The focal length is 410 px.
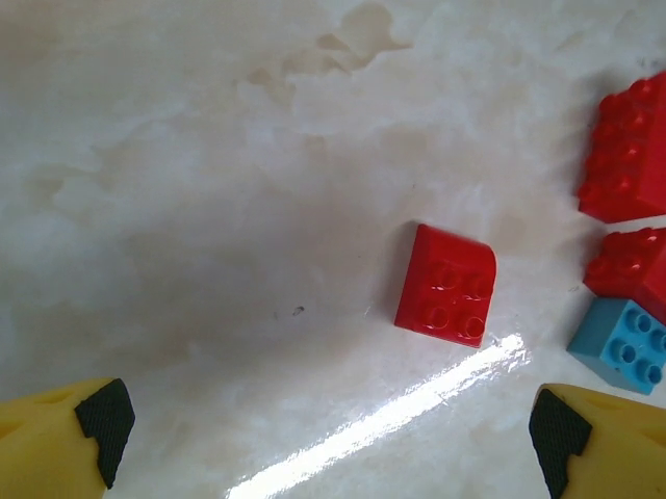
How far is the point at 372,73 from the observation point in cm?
18.8

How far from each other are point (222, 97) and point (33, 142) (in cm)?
7.5

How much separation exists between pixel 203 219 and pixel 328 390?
0.088 metres

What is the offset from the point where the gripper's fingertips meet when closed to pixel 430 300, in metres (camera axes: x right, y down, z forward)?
(0.041, -0.015, 0.072)

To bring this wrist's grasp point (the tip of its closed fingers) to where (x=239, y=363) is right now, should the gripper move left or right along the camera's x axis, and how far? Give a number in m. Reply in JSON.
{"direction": "left", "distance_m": 0.036}

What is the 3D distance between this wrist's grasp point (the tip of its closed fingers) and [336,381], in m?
0.083

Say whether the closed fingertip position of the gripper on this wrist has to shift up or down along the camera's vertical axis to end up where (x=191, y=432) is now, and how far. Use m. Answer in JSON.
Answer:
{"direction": "down", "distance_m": 0.037}

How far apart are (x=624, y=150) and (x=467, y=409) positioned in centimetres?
13.8

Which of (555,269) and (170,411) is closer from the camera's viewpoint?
(170,411)

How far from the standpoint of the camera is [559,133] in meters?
0.206

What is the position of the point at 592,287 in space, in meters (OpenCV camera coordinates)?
(0.131, 0.017, 0.199)

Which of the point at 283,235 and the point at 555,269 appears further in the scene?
the point at 555,269

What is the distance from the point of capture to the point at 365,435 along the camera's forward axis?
0.174 meters

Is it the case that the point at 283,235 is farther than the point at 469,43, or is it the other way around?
the point at 469,43

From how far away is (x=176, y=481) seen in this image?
158 millimetres

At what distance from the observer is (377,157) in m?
0.185

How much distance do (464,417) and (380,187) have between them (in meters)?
0.111

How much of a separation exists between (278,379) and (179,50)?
14.5 cm

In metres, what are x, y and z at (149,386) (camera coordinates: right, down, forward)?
(-0.069, 0.052, 0.159)

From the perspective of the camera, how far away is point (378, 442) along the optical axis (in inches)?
6.90

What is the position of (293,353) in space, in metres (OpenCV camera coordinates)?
(-0.013, 0.042, 0.171)

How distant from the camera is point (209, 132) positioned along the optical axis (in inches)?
6.75

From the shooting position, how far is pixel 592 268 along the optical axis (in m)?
0.196

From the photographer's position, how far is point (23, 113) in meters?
0.158

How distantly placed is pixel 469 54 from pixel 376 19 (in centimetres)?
4.9
